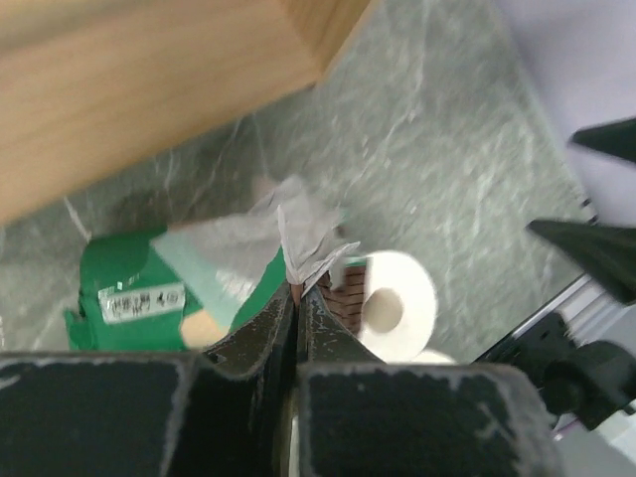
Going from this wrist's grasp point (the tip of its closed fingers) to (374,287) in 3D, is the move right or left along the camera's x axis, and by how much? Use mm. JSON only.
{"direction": "right", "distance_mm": 49}

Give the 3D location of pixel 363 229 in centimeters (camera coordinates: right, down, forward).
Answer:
(5.6, -1.5, 47.2)

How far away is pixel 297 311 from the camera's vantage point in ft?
0.36

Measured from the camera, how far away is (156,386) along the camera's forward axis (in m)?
0.03

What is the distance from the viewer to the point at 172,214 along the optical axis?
0.41 metres

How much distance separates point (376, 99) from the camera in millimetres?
490

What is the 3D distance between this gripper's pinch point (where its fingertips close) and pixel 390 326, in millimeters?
218

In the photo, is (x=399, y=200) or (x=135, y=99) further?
(x=399, y=200)

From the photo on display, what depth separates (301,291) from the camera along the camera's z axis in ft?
0.41

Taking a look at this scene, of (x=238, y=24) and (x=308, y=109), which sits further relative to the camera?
(x=308, y=109)

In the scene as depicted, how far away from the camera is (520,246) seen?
1.767ft

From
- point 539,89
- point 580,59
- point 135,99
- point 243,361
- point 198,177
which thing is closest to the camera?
point 243,361

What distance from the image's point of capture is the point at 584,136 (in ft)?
1.00

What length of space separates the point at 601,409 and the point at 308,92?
18.06 inches

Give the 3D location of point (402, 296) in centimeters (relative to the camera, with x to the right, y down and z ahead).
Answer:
(7.8, 5.0, 35.4)

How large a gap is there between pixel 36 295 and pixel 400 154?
0.43 m

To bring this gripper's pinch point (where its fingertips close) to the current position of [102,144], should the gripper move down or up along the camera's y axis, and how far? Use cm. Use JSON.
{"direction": "up", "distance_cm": 10.2}

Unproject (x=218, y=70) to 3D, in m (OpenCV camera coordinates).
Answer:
(-0.094, -0.162, 0.367)

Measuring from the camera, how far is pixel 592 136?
0.990 ft

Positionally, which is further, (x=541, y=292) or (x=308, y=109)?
(x=541, y=292)

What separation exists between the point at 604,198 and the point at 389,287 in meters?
0.47

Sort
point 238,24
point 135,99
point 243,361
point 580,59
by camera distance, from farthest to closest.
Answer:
point 580,59, point 238,24, point 135,99, point 243,361

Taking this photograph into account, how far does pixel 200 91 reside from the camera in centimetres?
36.1

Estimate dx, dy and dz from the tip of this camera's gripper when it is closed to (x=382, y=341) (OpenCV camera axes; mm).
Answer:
(56, 70, 195)

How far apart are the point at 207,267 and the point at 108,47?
0.22 metres

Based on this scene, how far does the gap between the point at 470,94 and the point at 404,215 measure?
0.663ft

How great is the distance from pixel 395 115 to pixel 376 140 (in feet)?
0.14
